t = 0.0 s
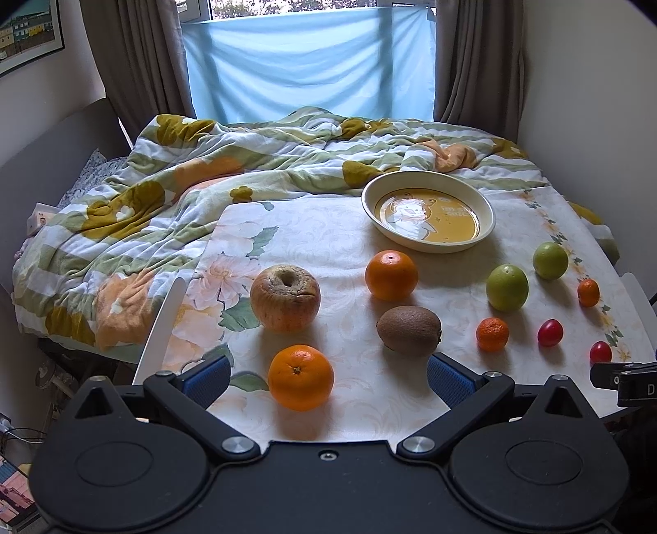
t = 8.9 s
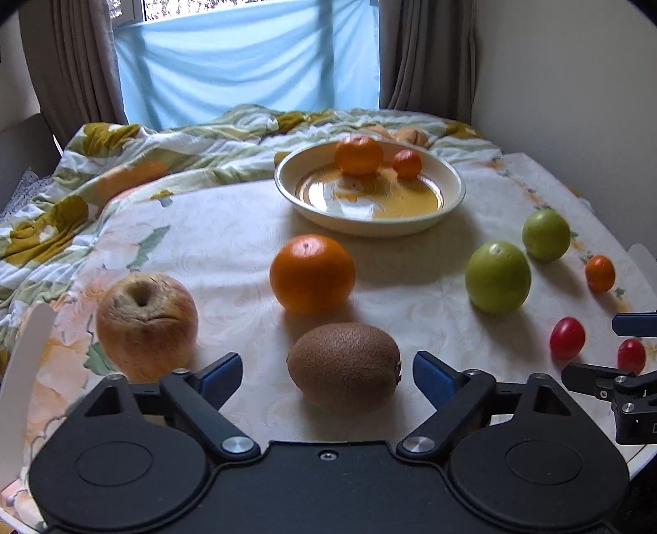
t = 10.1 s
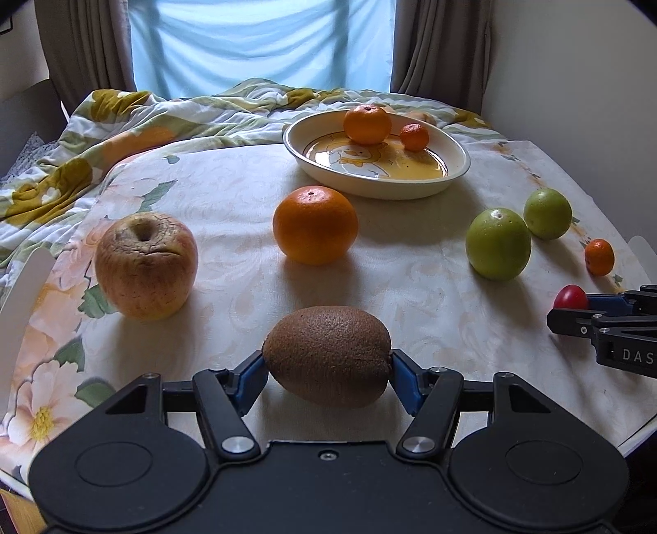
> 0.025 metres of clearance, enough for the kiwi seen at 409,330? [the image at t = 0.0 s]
no
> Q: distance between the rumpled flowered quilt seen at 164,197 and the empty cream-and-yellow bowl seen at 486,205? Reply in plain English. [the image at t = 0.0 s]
Close to 0.923 metres.
